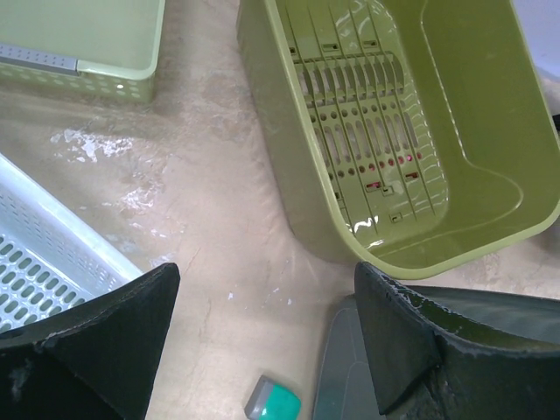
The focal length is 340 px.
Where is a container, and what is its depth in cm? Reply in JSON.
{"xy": [411, 137], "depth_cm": 47.1}
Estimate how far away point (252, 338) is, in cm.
39.0
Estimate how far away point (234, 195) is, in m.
0.407
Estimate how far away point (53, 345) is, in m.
0.066
